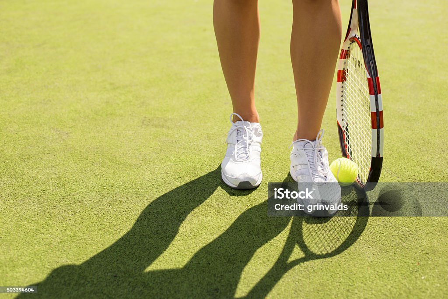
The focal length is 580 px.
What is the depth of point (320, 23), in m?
1.217
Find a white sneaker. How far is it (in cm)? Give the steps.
Location: (314, 174)
Edges: (302, 139), (328, 215)
Size in the image = sqrt((328 - 302)^2 + (215 - 139)^2) = 80 px
True size ≈ 18.5 cm
Distance = focal length * true size / size in the image = 580 * 18.5 / 80 = 134.1 cm
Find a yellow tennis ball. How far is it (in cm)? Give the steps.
Location: (344, 171)
Edges: (334, 160), (353, 181)
Size in the image = sqrt((353 - 334)^2 + (181 - 160)^2) = 28 px
True size ≈ 6.7 cm
Distance = focal length * true size / size in the image = 580 * 6.7 / 28 = 138.8 cm
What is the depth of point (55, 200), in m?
1.346
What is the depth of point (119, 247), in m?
1.222
